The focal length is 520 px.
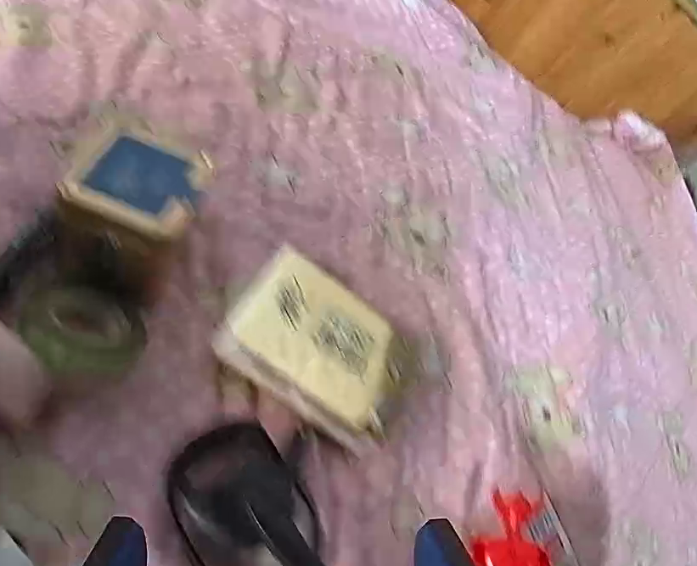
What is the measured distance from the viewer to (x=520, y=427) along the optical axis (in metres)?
0.263

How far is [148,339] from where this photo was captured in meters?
0.192

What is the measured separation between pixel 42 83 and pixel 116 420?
0.641ft

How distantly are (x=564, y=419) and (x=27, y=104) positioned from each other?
345 millimetres

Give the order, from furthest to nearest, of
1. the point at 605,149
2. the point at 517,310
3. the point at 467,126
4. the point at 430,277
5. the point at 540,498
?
the point at 605,149 → the point at 467,126 → the point at 517,310 → the point at 430,277 → the point at 540,498

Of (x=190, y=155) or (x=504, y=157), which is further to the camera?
(x=504, y=157)

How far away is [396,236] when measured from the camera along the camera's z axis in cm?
29.3

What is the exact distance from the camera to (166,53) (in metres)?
0.294

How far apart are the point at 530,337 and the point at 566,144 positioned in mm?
283

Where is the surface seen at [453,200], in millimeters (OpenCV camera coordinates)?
(70, -56, 341)

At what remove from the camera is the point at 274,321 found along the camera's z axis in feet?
0.631

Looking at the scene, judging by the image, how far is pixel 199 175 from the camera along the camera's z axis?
0.614 feet

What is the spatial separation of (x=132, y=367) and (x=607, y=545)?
276 millimetres

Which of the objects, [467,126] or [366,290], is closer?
[366,290]

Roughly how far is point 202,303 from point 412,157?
0.193m

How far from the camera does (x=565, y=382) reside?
302mm

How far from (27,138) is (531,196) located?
0.351m

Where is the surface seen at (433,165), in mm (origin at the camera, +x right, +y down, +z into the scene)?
(59, -82, 352)

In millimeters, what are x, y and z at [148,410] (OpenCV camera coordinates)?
(-73, 45, 177)

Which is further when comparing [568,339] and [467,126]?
[467,126]

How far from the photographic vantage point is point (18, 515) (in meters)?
0.135

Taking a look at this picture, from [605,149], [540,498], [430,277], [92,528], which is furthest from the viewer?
[605,149]

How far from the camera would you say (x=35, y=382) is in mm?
145
